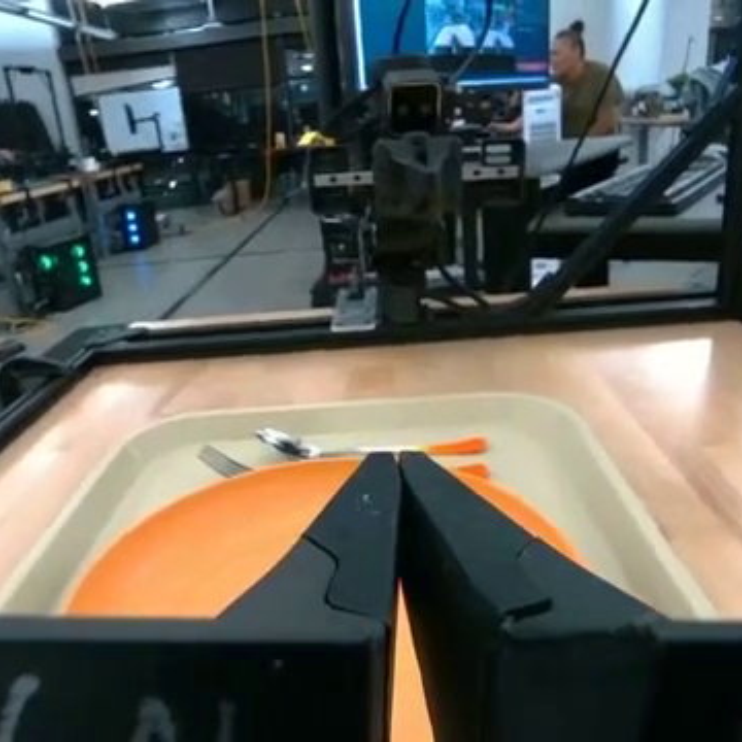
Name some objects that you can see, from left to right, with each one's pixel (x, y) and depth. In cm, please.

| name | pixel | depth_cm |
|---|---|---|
| black computer tower | [62, 277] | 514.7 |
| black computer tower | [137, 227] | 590.8 |
| computer monitor | [151, 116] | 574.2 |
| orange plate | [203, 551] | 39.5 |
| cardboard box | [231, 198] | 609.2 |
| spoon with orange handle | [277, 440] | 51.9 |
| black keyboard | [705, 174] | 91.9 |

